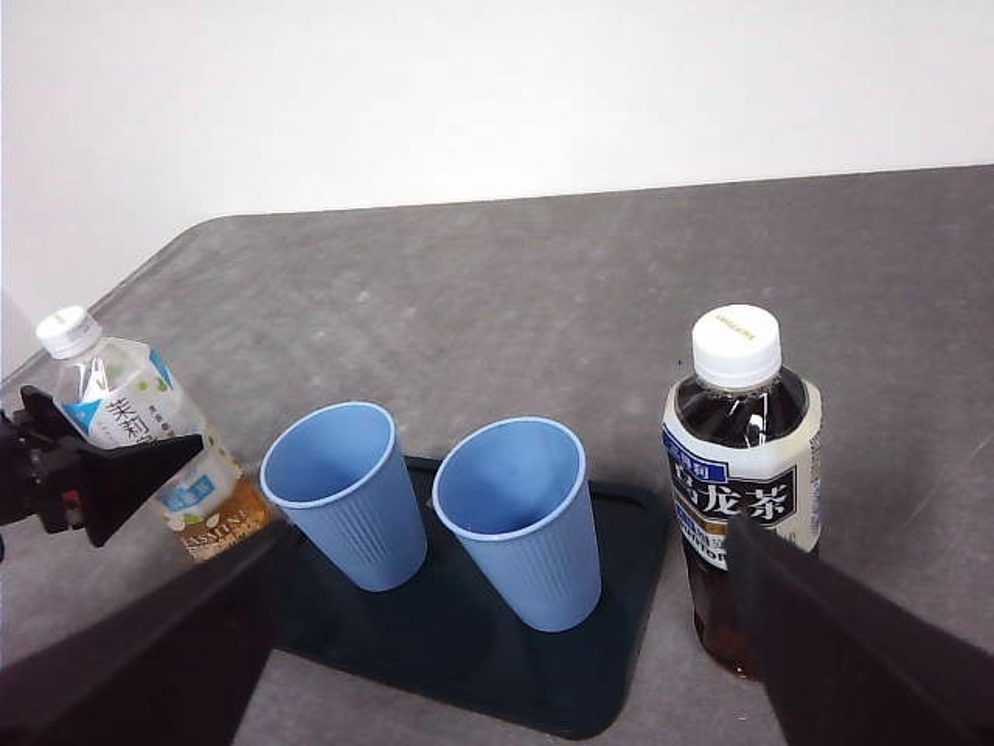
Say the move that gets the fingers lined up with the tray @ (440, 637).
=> left 0.042 m, down 0.228 m
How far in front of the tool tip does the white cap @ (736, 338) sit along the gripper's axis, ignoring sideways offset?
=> 0.134 m
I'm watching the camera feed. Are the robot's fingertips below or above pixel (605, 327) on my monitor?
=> below
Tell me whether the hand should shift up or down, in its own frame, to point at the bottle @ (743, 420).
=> down
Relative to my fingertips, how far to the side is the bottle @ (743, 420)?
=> right 0.085 m
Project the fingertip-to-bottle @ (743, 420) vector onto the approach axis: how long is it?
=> 0.129 m
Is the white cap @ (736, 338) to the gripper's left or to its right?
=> right
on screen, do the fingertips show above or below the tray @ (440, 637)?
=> above
